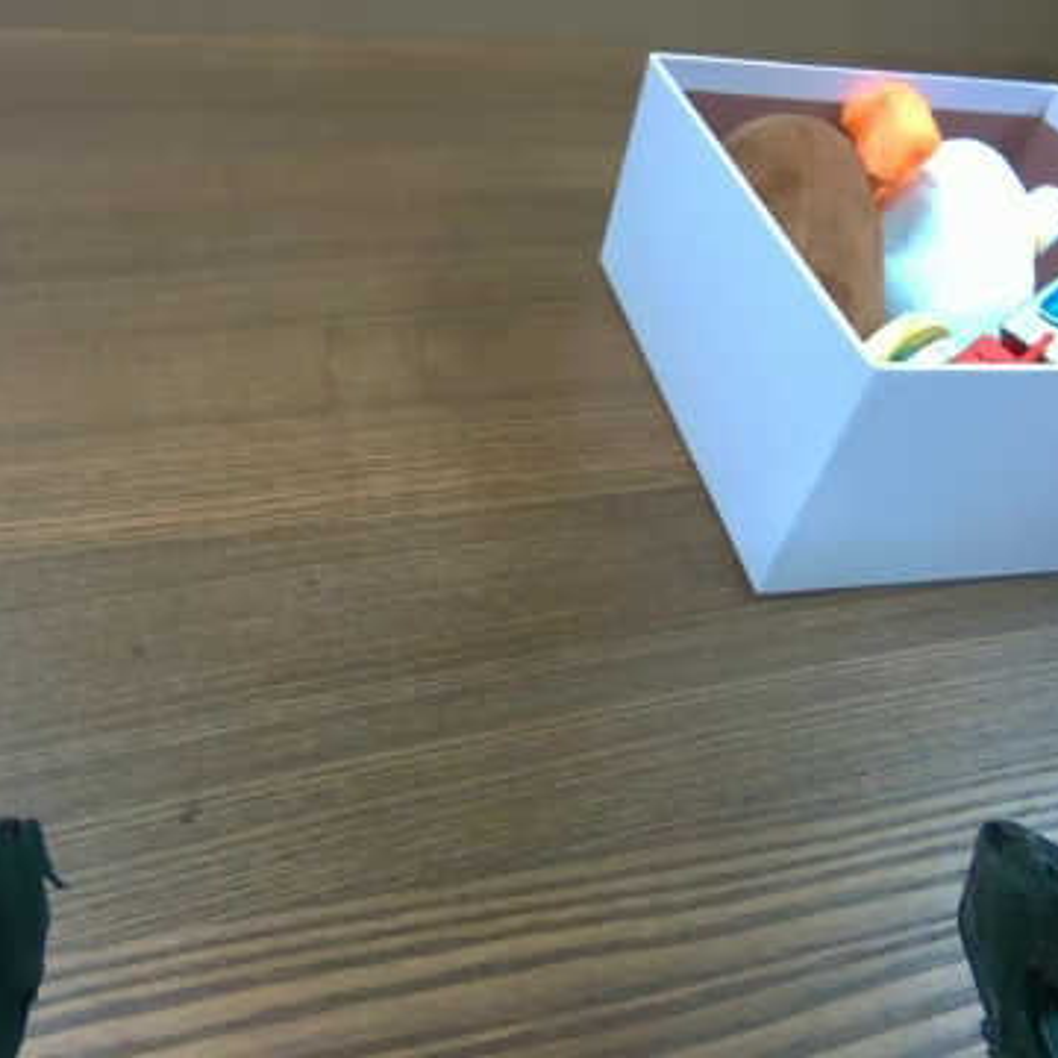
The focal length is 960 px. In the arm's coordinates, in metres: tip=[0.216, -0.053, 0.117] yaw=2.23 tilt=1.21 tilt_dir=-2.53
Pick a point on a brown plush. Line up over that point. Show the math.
Brown plush: pixel (792, 151)
Going straight down, the gripper lands: below the picture
Offset right in the picture: about 0.103 m
Offset up in the picture: about 0.278 m
Picture right, in the arm's axes = (cos(yaw), sin(yaw)) = (cos(2.23), sin(2.23)) = (-0.612, 0.790)
Picture up, in the arm's axes = (-sin(yaw), cos(yaw)) = (-0.790, -0.612)
Move = offset right * picture right + offset up * picture up = 0.103 * (-0.612, 0.790) + 0.278 * (-0.790, -0.612) = (-0.283, -0.089) m
Target = tip + move = (0.216, -0.053) + (-0.283, -0.089) = (-0.067, -0.142) m
Length of the move = sqrt((-0.283)^2 + (-0.089)^2) = 0.297 m
Already lined up (within 0.02 m)? 0.297 >= 0.02, so no
